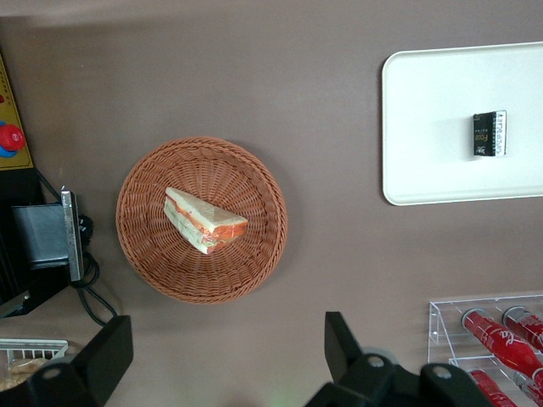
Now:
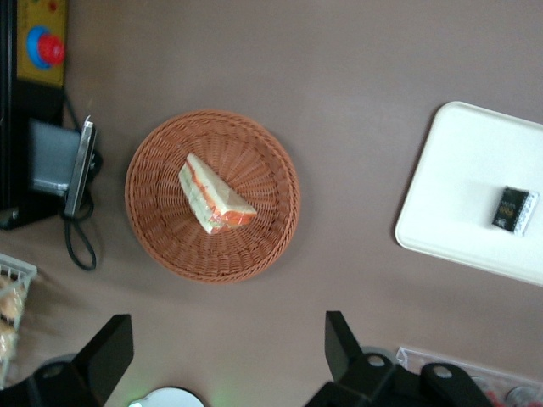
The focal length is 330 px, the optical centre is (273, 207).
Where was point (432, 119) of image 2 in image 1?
[380, 77]
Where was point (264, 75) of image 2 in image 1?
[210, 92]
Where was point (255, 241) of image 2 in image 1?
[256, 247]
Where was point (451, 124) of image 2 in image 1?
[400, 74]
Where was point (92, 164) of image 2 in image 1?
[83, 228]
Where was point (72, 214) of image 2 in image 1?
[79, 279]
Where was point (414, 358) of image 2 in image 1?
[447, 308]
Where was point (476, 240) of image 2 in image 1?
[464, 175]
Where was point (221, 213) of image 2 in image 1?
[210, 231]
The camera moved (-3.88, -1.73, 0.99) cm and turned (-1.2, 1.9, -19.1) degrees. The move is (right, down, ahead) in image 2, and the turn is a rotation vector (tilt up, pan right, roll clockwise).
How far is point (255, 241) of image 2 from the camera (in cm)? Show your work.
In image 1: (256, 247)
Lens distortion: small
With the camera's turn undone = (256, 247) rotated by (1.2, -1.9, 19.1) degrees = (234, 231)
Parallax in x = 234 − 255 = -21 px
Pixels from centre = 234 − 273 = -39 px
Depth = (focal length × move right − pixels from centre × move ahead) / parallax = (330 × (-3.88) − (-39) × 0.99) / (-21) = (-1280.4 − (-38.61)) / (-21) = -1241.79 / (-21) = 59.1 cm
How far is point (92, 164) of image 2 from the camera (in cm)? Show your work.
In image 1: (83, 228)
Lens distortion: small
With the camera's turn undone = (83, 228) rotated by (1.2, -1.9, 19.1) degrees = (73, 155)
Parallax in x = 73 − 92 = -19 px
Pixels from centre = 73 − 273 = -200 px
Depth = (focal length × move right − pixels from centre × move ahead) / parallax = (330 × (-3.88) − (-200) × 0.99) / (-19) = (-1280.4 − (-198)) / (-19) = -1082.4 / (-19) = 57.0 cm
